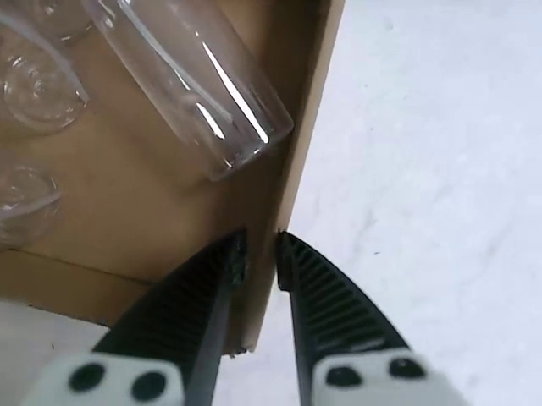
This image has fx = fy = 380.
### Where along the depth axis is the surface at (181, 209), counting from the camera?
About 0.180 m.

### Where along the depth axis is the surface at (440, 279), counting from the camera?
About 0.183 m.

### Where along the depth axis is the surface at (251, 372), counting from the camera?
About 0.179 m.

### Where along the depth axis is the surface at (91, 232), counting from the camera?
About 0.183 m.

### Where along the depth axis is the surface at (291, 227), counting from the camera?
About 0.184 m.

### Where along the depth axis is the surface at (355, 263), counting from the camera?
About 0.183 m.

